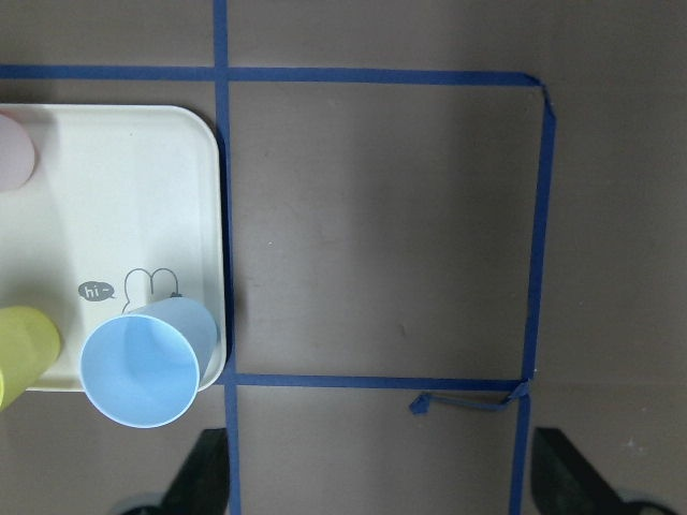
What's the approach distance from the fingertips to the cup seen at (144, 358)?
21.1 cm
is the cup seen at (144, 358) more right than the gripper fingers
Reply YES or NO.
NO
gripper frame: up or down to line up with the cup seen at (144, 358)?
down
